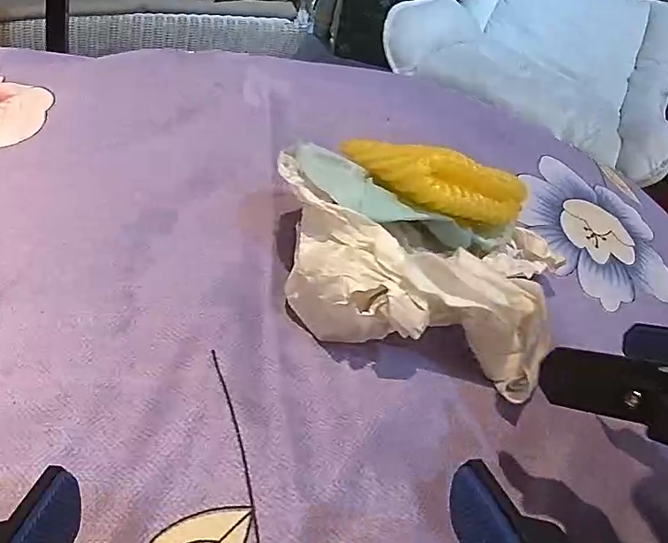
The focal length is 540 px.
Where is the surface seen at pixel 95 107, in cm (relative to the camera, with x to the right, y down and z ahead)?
(-14.7, -10.7, 30.9)

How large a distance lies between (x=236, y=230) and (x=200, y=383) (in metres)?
0.093

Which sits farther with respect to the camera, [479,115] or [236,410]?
[479,115]

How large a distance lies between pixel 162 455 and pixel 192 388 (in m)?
0.030

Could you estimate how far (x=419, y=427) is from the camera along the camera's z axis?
19.5 centimetres

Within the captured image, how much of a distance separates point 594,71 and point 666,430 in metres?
1.797

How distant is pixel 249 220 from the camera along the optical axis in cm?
26.5

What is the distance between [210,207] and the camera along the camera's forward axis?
26.5 cm

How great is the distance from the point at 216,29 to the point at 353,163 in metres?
1.079

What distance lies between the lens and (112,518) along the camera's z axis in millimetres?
139

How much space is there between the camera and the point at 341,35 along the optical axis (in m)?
2.078

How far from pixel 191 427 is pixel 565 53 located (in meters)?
1.825

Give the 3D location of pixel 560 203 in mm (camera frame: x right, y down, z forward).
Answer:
(159, -50, 355)

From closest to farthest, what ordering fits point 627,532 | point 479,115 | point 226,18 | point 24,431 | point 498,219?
point 24,431, point 627,532, point 498,219, point 479,115, point 226,18

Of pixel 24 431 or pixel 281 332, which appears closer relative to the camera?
pixel 24 431

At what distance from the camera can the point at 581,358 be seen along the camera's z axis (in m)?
0.151

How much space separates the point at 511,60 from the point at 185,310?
1.451m

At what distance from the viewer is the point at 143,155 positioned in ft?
0.933

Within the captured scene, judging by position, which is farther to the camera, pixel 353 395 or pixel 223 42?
pixel 223 42

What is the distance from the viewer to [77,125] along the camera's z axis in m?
0.291

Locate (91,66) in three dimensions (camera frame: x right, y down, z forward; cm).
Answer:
(-17.2, -15.5, 35.0)

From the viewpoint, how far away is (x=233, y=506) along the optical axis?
0.154 metres

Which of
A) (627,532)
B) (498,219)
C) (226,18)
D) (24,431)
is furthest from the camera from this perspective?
(226,18)
